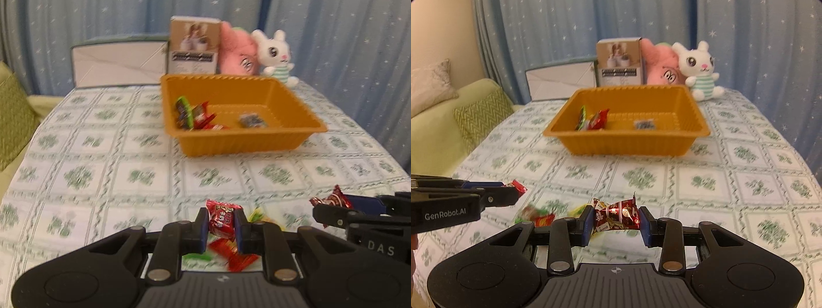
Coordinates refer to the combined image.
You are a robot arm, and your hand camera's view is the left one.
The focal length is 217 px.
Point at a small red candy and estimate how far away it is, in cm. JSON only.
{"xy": [223, 218], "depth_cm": 14.2}
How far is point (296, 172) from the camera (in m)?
0.344
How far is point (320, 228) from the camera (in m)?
0.260
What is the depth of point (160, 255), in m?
0.070
